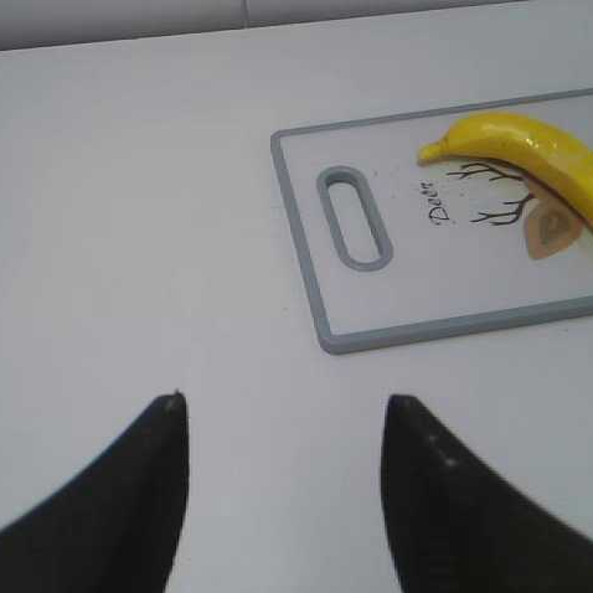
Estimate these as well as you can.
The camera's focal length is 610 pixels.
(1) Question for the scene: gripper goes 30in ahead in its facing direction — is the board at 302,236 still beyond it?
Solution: no
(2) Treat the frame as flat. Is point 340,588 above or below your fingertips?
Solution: below
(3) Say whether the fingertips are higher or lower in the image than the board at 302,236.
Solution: lower
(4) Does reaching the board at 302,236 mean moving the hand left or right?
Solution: right
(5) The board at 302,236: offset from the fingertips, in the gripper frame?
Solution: 0.7in to the right / 2.2in down / 13.3in forward
